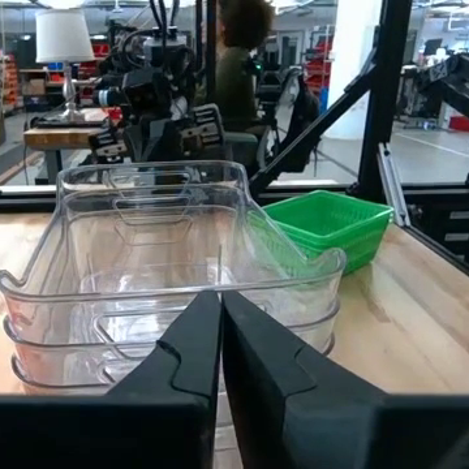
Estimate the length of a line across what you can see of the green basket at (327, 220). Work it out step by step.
Actual size ≈ 13.6 cm
Opposite edges: (278, 203), (378, 244)
Size in pixels = √((378 - 278)² + (244 - 203)²) = 108 px
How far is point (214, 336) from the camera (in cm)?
7.8
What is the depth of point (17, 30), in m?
4.95
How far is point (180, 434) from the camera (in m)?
0.04
